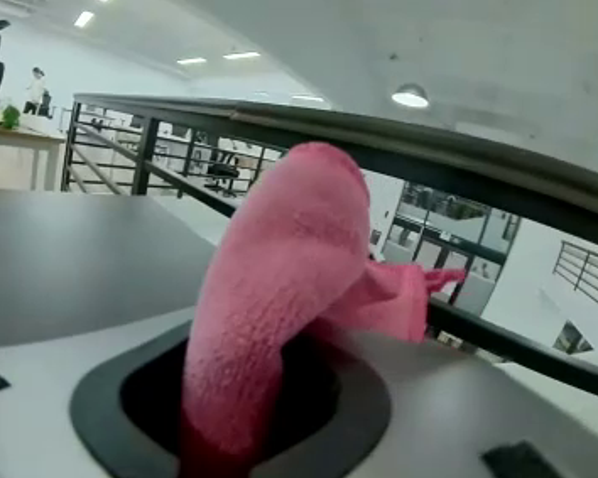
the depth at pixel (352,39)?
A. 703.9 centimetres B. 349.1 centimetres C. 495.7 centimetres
B
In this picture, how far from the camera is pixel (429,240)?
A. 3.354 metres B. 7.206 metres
B
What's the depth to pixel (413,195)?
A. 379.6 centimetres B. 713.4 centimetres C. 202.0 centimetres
B
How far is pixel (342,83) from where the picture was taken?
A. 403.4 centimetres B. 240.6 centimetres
A
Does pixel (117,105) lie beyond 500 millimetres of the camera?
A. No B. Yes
B
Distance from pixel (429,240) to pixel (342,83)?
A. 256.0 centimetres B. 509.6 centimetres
B
